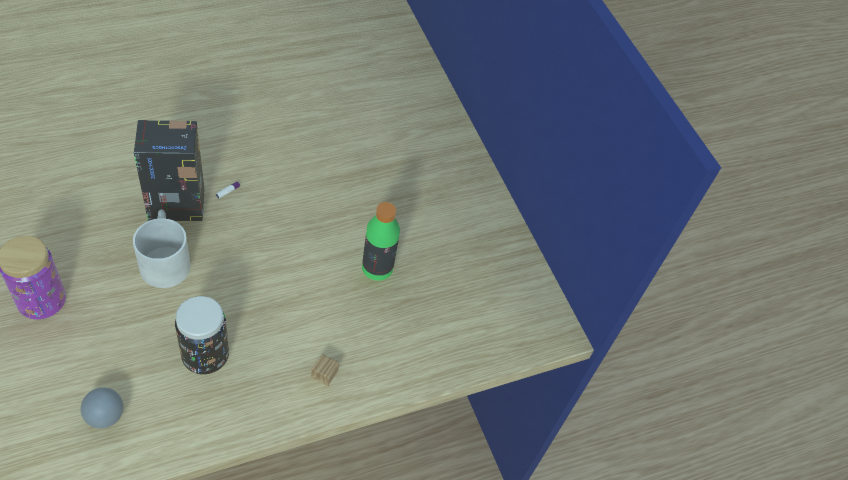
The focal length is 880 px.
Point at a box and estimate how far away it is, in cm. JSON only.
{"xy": [170, 169], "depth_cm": 136.0}
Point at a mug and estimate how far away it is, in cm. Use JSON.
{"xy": [162, 245], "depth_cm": 142.5}
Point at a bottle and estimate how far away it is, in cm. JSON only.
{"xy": [381, 243], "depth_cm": 136.5}
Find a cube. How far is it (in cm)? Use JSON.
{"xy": [324, 370], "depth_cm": 130.9}
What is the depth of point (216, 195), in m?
1.50
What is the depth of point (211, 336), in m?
1.24
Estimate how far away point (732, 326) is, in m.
2.30
